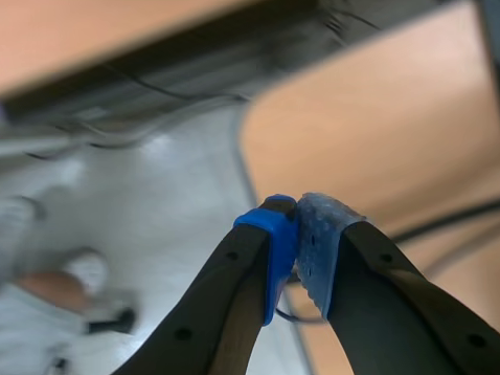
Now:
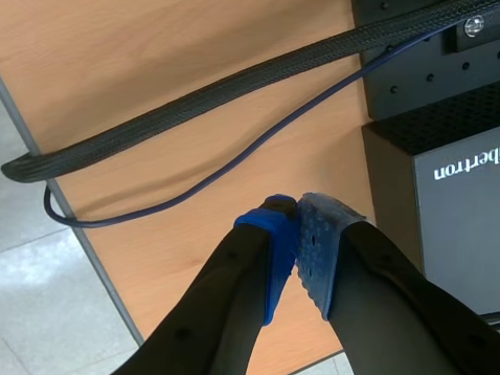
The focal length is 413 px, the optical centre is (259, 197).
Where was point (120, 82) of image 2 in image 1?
hidden
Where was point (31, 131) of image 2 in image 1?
hidden
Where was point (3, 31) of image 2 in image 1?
[269, 188]
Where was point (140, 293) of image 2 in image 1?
out of view
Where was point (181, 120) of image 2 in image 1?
hidden
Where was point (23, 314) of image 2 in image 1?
out of view
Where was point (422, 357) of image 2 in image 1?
on the gripper
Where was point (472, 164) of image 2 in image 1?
out of view
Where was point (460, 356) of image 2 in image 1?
on the gripper
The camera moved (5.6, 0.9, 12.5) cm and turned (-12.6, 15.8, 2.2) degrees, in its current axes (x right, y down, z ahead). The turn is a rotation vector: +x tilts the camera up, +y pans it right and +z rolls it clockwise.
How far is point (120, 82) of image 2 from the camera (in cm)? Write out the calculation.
In image 1: hidden, so can't triangulate
Depth ≈ 27.3 cm
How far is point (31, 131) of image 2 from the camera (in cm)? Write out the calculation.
In image 1: hidden, so can't triangulate
Depth ≈ 27.5 cm
